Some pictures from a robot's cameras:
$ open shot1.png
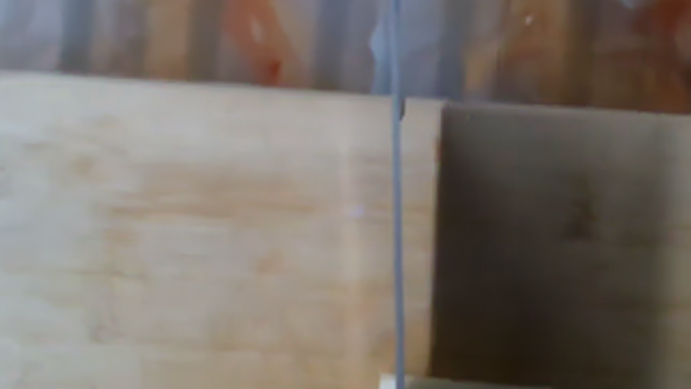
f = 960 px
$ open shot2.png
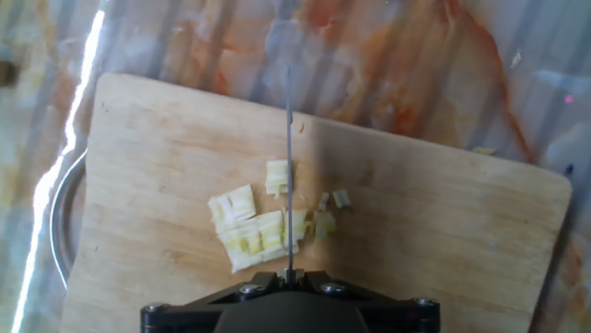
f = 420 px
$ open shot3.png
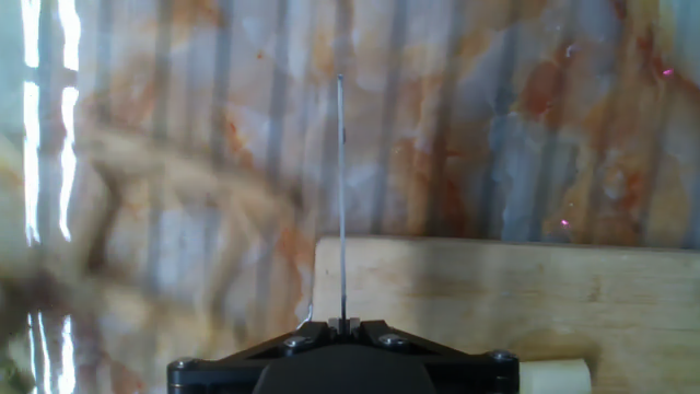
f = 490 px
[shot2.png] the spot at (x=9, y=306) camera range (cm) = 35
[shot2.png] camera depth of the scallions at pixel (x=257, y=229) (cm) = 30
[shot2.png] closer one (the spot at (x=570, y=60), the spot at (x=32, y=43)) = spot at (x=570, y=60)
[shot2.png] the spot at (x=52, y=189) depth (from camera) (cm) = 34
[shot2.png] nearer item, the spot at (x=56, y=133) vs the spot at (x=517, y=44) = spot at (x=517, y=44)
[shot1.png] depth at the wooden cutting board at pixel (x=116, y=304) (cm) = 29
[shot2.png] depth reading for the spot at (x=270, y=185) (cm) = 30
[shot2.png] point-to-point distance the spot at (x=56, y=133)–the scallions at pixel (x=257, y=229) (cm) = 18
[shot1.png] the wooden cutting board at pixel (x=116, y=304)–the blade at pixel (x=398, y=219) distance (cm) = 9
